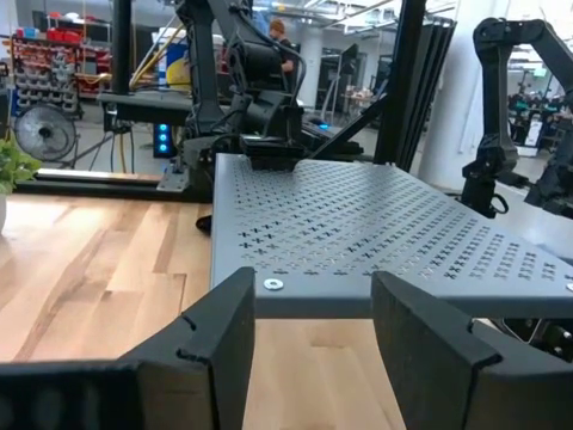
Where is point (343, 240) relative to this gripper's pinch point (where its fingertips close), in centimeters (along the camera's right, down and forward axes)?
(2.8, -0.3, 14.6)

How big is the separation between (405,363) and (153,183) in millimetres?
802

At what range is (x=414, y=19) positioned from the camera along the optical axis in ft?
2.451

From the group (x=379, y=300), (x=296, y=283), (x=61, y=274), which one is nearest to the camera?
(x=379, y=300)

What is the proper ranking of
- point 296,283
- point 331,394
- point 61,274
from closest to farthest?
point 296,283 → point 331,394 → point 61,274

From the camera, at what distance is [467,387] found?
0.200ft

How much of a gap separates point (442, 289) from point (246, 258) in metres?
0.108

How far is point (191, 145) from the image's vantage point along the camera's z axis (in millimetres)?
685

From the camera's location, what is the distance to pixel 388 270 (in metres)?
0.225

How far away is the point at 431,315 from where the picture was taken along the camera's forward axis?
0.077 m

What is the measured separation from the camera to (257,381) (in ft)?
1.216

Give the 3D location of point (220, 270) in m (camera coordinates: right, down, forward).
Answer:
(-0.035, 0.029, 0.203)

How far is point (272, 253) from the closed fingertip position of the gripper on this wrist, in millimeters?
121

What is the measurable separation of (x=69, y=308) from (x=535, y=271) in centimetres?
45.6

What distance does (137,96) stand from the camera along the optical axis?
1.179m

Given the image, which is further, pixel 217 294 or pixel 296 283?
pixel 296 283

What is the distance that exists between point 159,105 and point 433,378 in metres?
1.166

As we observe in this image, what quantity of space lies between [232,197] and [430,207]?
0.575 ft

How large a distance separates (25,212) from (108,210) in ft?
0.451

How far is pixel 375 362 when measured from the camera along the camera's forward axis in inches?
15.92

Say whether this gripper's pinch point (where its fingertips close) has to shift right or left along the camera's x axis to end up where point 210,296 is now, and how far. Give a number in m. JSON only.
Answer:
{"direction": "left", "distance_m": 0.026}

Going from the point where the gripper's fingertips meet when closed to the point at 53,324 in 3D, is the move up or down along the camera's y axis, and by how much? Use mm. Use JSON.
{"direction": "down", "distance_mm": 98}

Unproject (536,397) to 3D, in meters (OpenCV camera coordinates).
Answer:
(0.031, 0.022, 0.047)

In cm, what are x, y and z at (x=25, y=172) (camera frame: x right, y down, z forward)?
(-37.3, -6.0, 54.4)

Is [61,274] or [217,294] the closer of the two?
[217,294]

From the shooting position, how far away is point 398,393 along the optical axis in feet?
0.287

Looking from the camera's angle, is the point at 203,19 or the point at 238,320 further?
the point at 203,19
